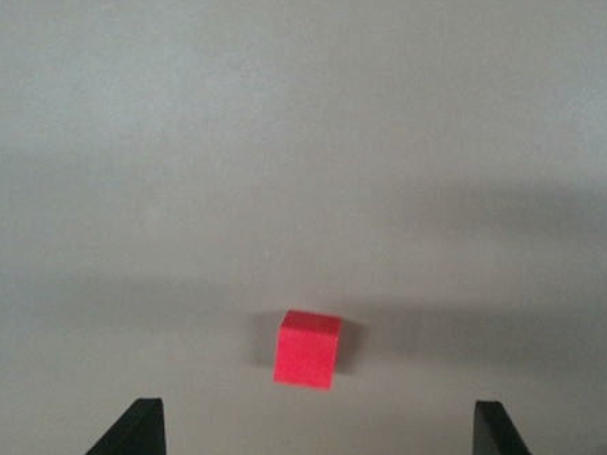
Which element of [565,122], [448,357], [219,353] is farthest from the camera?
[219,353]

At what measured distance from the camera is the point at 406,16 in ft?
1.007

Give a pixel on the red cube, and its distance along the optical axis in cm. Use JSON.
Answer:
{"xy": [307, 349], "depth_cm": 31.4}

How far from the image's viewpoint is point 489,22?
0.986 ft

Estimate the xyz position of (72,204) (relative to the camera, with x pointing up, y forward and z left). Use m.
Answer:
(0.015, 0.354, 0.148)

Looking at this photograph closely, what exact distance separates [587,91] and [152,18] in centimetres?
26.5

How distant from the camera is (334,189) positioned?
32.9 cm

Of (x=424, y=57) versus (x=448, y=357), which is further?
(x=448, y=357)

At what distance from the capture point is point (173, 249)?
0.349 m

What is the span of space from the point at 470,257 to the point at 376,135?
96mm

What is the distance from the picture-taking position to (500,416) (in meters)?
0.132

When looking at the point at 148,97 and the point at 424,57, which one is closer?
the point at 424,57

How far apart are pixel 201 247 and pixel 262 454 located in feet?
0.488

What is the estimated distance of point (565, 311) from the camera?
319 mm

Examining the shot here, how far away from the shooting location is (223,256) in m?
0.346

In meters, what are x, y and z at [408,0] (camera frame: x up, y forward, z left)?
(0.133, 0.305, -0.062)

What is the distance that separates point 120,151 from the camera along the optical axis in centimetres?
34.4

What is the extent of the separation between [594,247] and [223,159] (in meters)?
0.238
